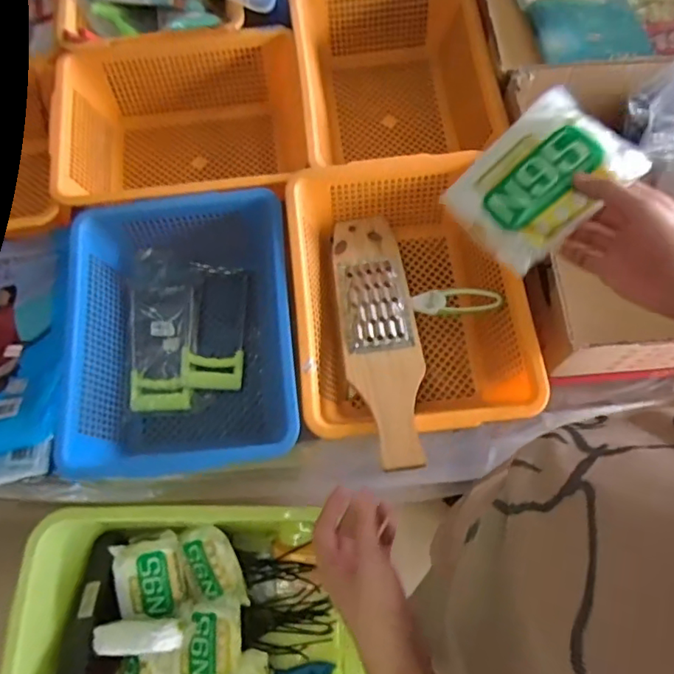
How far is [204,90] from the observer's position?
941 mm

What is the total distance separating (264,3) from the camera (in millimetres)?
865

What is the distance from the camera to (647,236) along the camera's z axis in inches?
18.20

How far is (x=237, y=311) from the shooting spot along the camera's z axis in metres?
0.838

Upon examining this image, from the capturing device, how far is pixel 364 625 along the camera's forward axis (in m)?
0.421

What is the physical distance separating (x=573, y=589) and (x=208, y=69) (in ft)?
2.952

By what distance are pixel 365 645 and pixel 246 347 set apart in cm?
48.7

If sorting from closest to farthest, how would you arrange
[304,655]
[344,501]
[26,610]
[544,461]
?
[544,461], [344,501], [26,610], [304,655]

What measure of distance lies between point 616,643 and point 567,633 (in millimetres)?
35

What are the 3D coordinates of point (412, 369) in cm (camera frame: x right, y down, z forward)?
(9.2, 3.9, 68.5)

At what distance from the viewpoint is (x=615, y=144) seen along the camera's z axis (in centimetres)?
49.6

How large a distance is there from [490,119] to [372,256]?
0.883ft

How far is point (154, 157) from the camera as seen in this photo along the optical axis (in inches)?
39.16

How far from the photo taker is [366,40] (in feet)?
3.188

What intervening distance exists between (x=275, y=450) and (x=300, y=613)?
1.839 ft

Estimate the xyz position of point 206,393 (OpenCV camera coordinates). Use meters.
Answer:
(-0.186, 0.080, 0.801)

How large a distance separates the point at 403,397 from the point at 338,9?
66.9 centimetres

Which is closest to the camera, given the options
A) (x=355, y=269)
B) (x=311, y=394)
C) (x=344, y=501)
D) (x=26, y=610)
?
(x=344, y=501)

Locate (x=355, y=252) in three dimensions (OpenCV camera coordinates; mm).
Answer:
(26, -120, 806)

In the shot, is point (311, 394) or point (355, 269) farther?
point (355, 269)

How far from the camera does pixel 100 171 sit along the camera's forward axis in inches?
37.87

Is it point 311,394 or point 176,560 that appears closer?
point 311,394

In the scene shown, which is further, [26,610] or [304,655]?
[304,655]
